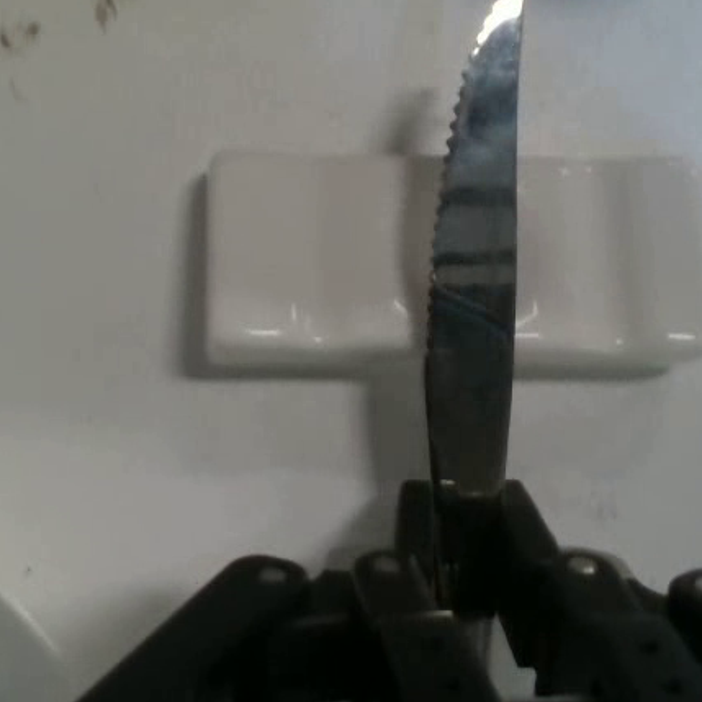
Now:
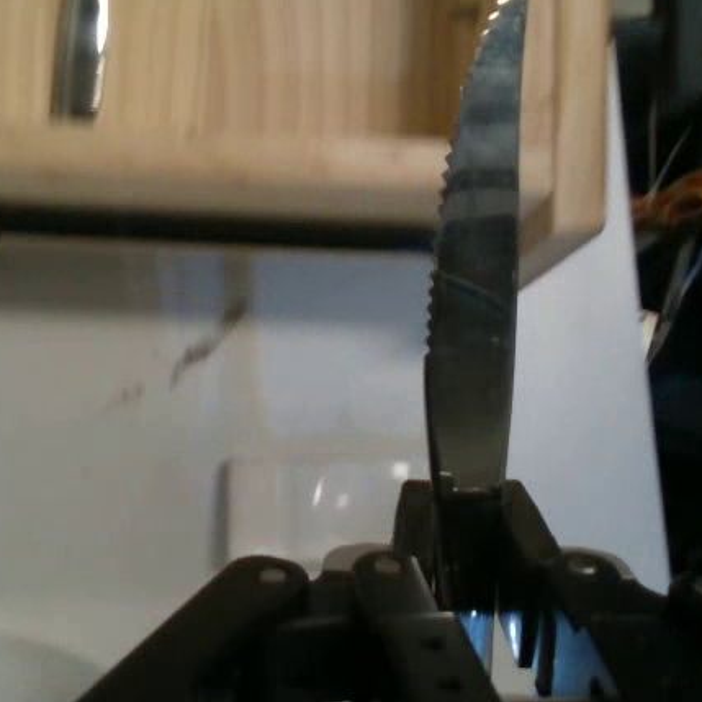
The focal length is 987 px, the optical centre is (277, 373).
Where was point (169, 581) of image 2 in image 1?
[89, 397]
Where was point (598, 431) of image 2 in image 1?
out of view
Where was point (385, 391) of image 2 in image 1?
hidden
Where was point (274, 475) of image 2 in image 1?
[298, 188]
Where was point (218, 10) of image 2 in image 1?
out of view
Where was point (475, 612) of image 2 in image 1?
moved
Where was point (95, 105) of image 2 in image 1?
out of view
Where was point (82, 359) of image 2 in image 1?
out of view
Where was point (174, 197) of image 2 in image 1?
out of view
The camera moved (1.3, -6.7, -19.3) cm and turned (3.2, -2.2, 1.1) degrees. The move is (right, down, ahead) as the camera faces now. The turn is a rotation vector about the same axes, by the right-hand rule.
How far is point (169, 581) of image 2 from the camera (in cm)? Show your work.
In image 1: (89, 397)
Lens distortion: small
Corrected for the turn = (89, 397) rotated by (-3.2, 2.2, -1.1) degrees = (129, 455)
Disparity in y = 455 - 581 = -126 px
Pixels from centre = 455 - 373 = 82 px
Depth = (focal length * move down - pixels from centre * move ahead) / disparity = (987 * (-6.7) - 82 * (-19.3)) / (-126) = (-6612.9 - (-1582.6)) / (-126) = -5030.3 / (-126) = 39.9 cm
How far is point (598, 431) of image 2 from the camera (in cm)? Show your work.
In image 1: out of view, so can't triangulate
Estimated depth ≈ 41.9 cm
